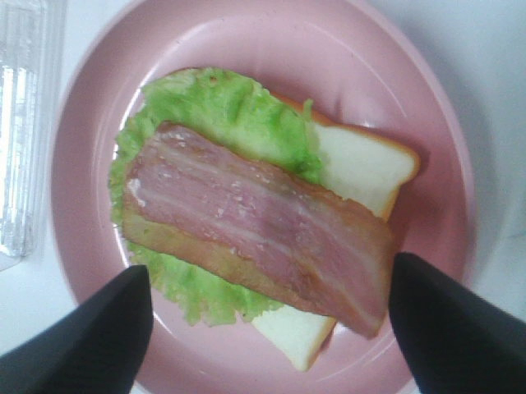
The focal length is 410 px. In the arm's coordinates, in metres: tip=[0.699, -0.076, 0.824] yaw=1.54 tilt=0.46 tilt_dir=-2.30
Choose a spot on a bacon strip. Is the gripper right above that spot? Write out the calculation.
Bacon strip: at (233, 215)
Going straight down, the gripper lands at: (302, 252)
Offset right in the picture ≈ -0.031 m
Offset up in the picture ≈ 0.013 m
Picture right, in the arm's axes = (cos(yaw), sin(yaw)) = (cos(1.54), sin(1.54)) = (0.031, 1.000)
Picture up, in the arm's axes = (-sin(yaw), cos(yaw)) = (-1.000, 0.031)
Move = offset right × picture right + offset up × picture up = -0.031 × (0.031, 1.000) + 0.013 × (-1.000, 0.031) = (-0.014, -0.031) m
Target = tip + move = (0.699, -0.076) + (-0.014, -0.031) = (0.685, -0.107) m
Length of the move = √((-0.014)² + (-0.031)²) = 0.034 m
Lined up (within 0.02 m)? 0.034 ≥ 0.02, so no
